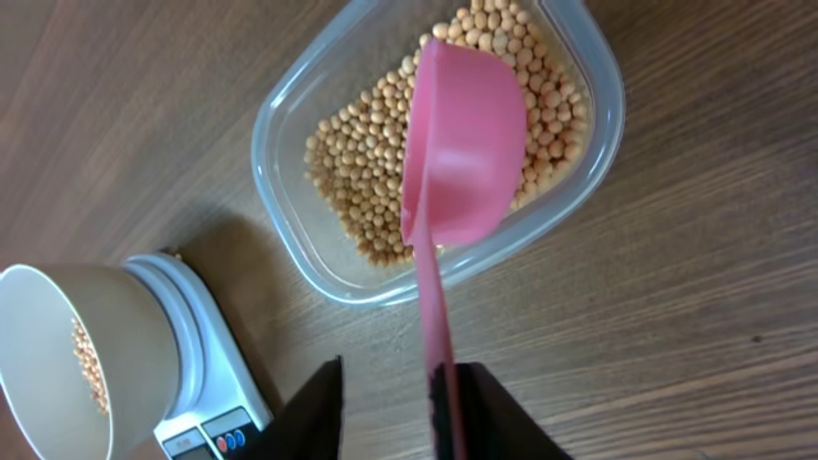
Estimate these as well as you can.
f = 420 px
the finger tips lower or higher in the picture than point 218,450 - Higher
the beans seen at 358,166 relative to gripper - Left 26 millimeters / up 8 millimeters / forward 149 millimeters
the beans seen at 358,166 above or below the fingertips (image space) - Above
